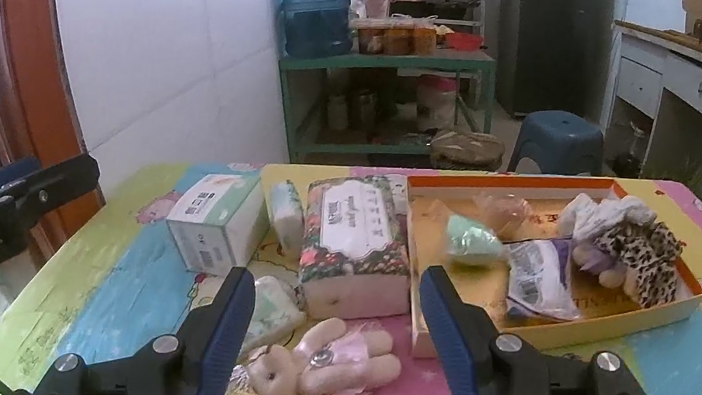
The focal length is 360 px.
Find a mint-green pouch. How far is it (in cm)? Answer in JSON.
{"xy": [470, 241], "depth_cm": 29.1}
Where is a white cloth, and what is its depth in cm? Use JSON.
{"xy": [598, 214], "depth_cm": 26.3}
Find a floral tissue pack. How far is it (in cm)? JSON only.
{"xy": [353, 243], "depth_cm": 27.6}
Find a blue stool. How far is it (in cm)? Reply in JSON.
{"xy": [558, 141], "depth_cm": 98.3}
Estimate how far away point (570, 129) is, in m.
1.02
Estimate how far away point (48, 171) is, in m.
0.12
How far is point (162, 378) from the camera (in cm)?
6.3
